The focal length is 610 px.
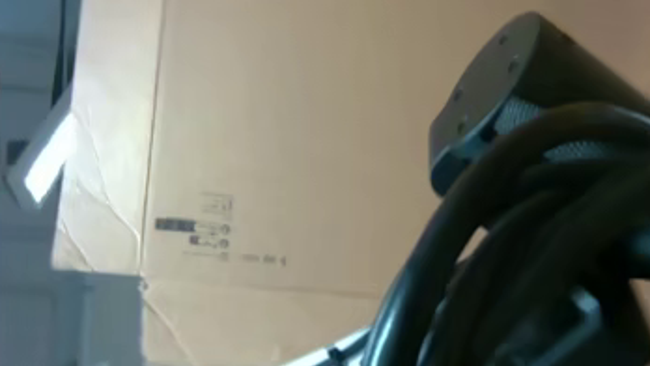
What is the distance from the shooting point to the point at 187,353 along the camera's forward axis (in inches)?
40.76

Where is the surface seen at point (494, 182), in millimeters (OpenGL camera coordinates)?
(28, 0, -99)

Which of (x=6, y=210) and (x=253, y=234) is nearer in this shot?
(x=253, y=234)

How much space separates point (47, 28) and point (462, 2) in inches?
125.80

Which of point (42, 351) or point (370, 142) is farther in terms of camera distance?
point (42, 351)

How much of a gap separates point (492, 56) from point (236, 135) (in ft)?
2.794

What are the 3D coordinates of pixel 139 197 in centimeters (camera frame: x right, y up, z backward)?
(-31.2, -2.4, -107.8)

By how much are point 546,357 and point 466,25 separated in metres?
0.867

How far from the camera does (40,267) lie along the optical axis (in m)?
3.422

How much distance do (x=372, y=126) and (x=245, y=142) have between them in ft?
0.710

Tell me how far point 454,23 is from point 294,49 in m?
0.275

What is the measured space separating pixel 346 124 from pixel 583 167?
93.2cm

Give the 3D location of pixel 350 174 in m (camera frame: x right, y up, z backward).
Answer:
(0.045, 0.014, -1.028)

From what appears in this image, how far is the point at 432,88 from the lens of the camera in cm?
101.5

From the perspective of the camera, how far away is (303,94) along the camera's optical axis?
3.417 feet

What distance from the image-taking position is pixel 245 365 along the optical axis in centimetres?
102.1

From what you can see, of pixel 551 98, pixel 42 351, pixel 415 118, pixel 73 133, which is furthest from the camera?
pixel 42 351

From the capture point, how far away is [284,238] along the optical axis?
1036mm

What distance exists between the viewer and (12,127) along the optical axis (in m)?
3.579

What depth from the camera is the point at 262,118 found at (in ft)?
3.445

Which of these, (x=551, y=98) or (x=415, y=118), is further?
(x=415, y=118)

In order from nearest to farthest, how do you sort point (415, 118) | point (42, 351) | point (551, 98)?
point (551, 98) < point (415, 118) < point (42, 351)

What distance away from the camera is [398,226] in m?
1.017
